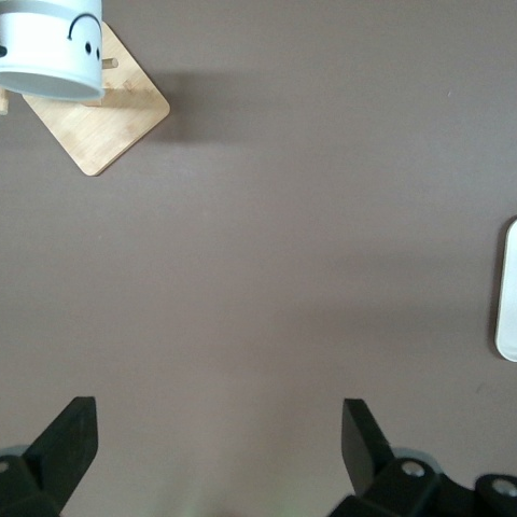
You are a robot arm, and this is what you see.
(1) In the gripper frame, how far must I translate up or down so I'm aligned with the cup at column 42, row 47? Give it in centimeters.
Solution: up 21.2
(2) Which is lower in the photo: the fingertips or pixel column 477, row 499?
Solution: pixel column 477, row 499
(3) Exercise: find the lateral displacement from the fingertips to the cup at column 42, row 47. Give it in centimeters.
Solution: left 14.5
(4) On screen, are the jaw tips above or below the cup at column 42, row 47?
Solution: below
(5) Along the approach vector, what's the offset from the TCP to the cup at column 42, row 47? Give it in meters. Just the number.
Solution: 0.170
